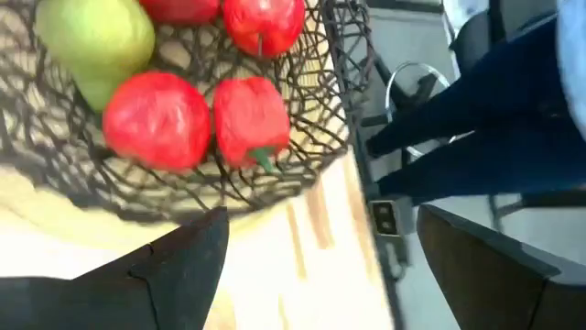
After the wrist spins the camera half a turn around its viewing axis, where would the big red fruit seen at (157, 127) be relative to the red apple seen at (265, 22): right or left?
right
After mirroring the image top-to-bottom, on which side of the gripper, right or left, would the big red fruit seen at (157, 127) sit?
left
